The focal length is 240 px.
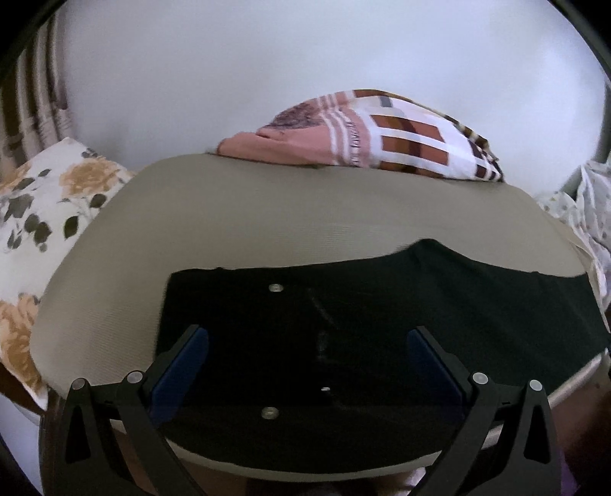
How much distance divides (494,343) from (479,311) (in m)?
0.044

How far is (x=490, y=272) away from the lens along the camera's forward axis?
25.4 cm

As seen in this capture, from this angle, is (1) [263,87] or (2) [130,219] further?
(1) [263,87]

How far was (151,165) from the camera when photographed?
1.666 feet

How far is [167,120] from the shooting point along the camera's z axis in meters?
0.539

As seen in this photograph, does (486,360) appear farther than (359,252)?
No

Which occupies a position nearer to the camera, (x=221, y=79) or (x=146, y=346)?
(x=146, y=346)

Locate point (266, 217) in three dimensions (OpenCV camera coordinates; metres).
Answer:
(-0.060, -0.061, 0.345)

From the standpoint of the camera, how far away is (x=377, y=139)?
40.6cm

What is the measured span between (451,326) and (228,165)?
50.8 centimetres

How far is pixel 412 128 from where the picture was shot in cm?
41.3

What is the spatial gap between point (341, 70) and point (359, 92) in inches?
3.10

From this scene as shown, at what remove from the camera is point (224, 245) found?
0.993 feet

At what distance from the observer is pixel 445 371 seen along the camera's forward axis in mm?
71

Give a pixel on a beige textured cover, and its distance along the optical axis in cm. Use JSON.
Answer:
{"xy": [267, 213], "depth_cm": 35.2}

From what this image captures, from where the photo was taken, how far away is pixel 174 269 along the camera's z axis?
273mm

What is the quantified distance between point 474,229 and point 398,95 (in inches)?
16.45

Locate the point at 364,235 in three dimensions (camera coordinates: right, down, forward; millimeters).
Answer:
(80, -31, 319)

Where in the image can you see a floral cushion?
(41, 213)
